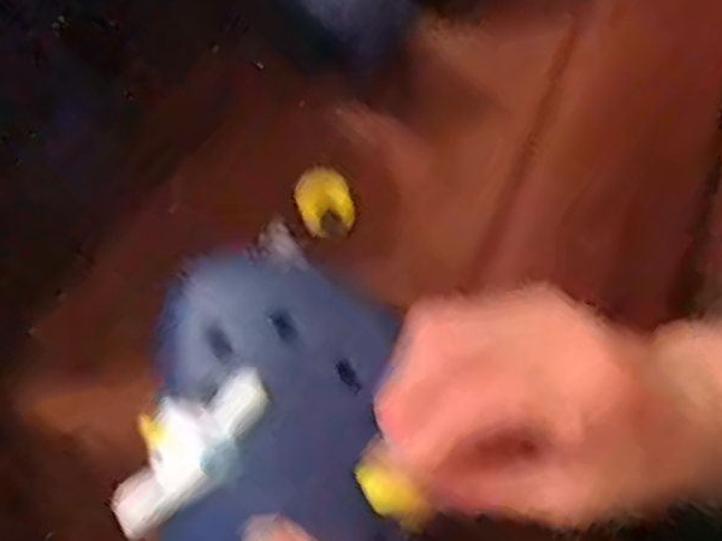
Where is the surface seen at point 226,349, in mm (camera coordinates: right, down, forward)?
(-50, 29, 340)

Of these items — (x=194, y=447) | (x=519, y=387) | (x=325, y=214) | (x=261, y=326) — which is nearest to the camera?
(x=519, y=387)

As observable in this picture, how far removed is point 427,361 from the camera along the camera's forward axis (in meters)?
0.30

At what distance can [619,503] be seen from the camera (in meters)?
0.30

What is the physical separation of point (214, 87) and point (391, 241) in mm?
109

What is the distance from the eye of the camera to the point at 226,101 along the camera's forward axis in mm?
425

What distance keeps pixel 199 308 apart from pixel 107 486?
0.279 feet

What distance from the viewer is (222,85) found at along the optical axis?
0.42 m

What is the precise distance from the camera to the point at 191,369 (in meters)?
0.34

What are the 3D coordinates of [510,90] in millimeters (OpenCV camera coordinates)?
(76, -91, 460)

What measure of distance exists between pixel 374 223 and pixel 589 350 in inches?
6.16

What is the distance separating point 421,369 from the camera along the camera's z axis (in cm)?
29.8

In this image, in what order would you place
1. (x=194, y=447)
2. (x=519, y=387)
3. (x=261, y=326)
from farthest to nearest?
(x=261, y=326), (x=194, y=447), (x=519, y=387)

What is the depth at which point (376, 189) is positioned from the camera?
0.43 m

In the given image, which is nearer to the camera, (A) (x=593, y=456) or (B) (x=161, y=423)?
(A) (x=593, y=456)

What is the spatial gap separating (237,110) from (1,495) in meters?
0.20

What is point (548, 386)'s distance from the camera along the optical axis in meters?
0.28

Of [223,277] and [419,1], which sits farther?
[419,1]

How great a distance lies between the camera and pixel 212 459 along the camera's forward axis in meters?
0.31

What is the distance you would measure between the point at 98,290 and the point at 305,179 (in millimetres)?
106

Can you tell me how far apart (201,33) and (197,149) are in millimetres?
53

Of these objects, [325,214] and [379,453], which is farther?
[325,214]

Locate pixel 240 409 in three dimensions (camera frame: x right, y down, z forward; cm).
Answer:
(-4.2, 4.8, 31.6)
